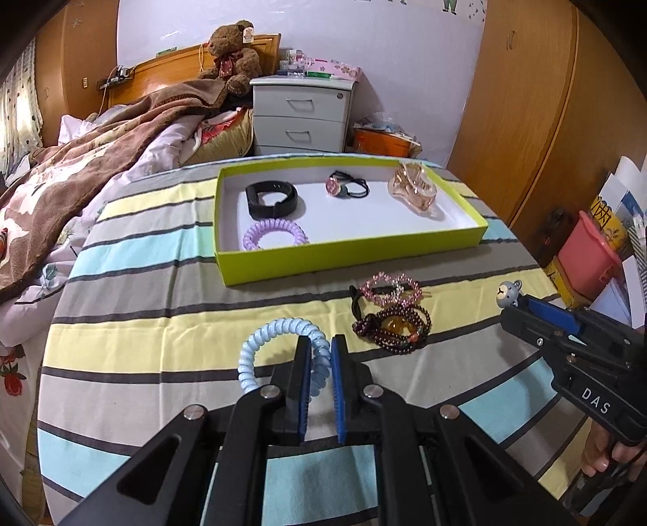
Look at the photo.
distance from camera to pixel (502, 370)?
~15.4 centimeters

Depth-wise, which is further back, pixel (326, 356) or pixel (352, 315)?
Pixel (352, 315)

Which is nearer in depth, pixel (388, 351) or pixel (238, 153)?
Pixel (388, 351)

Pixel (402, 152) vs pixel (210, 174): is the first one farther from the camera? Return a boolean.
True

